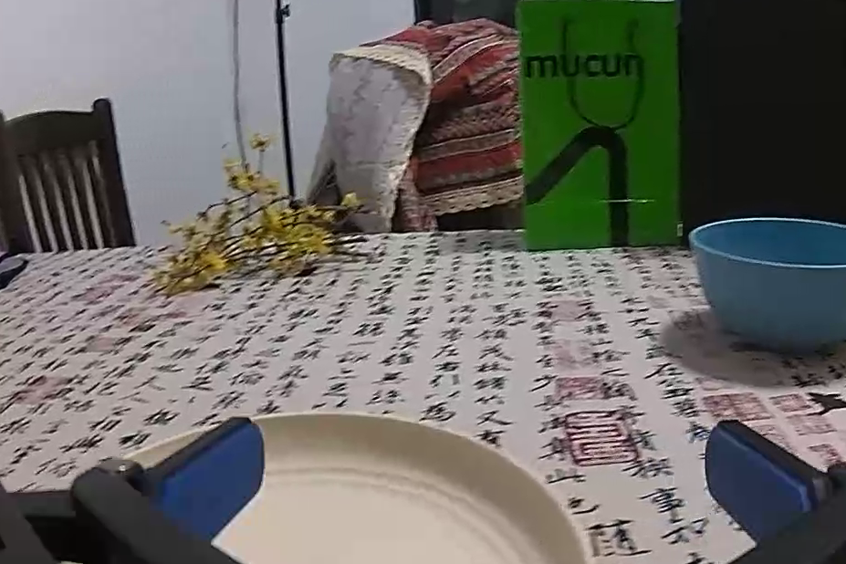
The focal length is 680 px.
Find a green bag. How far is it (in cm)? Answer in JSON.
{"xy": [599, 65], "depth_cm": 70.4}
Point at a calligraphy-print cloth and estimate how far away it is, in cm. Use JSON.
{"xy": [588, 365], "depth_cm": 44.5}
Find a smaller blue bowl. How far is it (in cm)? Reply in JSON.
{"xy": [786, 283], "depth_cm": 39.3}
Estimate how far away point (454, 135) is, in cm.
129.2
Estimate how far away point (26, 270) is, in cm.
77.5
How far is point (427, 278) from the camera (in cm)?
66.8
